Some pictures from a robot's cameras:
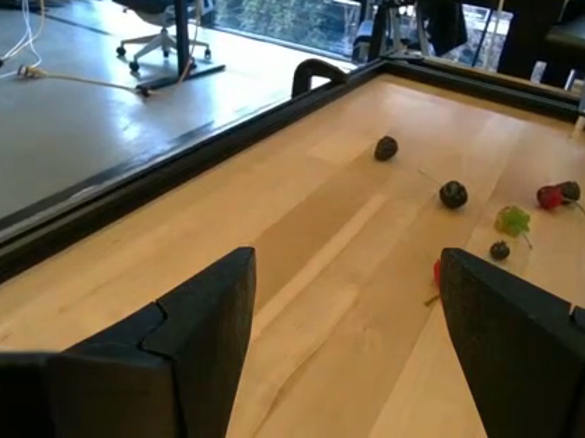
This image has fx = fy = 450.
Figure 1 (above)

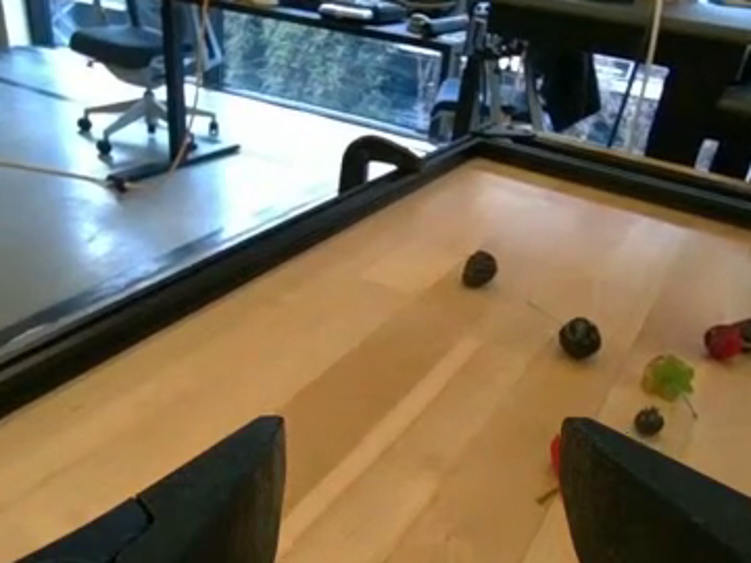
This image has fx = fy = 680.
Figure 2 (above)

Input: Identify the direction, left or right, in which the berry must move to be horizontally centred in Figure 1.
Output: left
